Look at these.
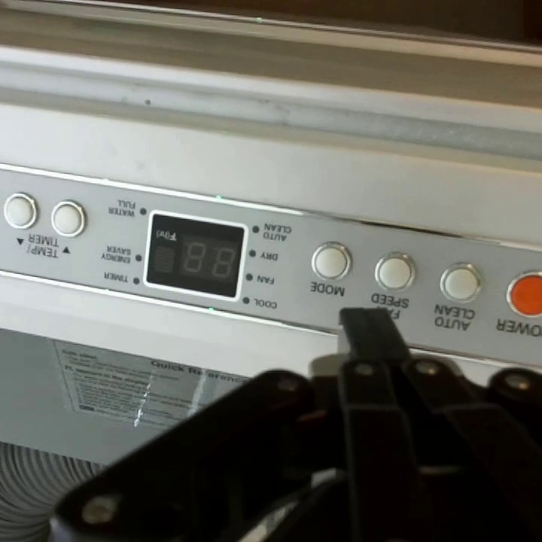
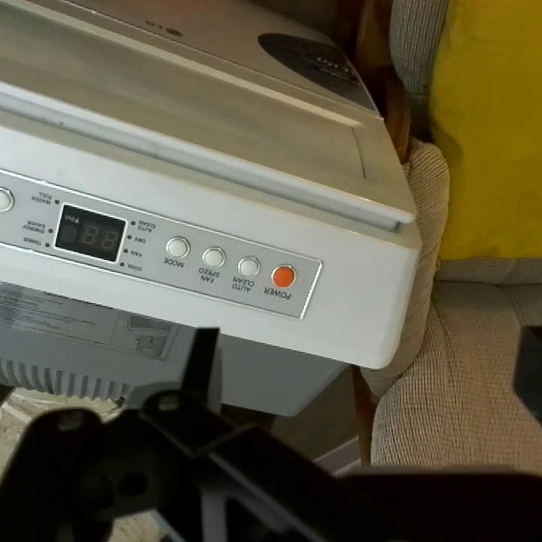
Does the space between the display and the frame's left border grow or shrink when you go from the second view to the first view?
grow
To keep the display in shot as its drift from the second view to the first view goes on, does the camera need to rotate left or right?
right
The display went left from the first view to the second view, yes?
yes
